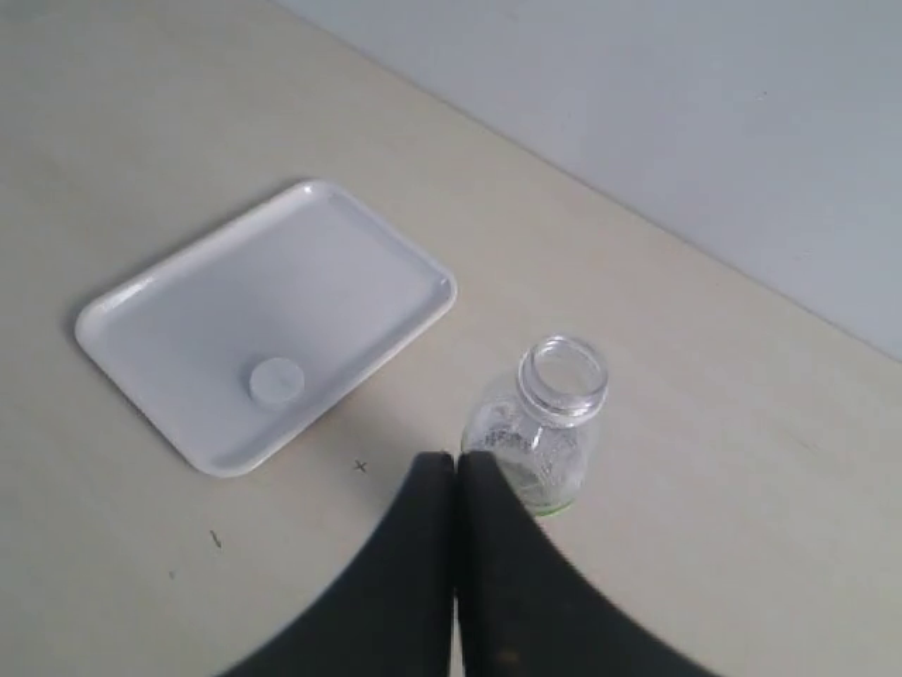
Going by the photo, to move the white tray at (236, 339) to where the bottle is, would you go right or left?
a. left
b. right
b
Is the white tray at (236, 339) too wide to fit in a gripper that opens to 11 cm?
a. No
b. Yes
b
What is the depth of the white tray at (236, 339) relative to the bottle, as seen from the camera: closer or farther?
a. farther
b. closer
a
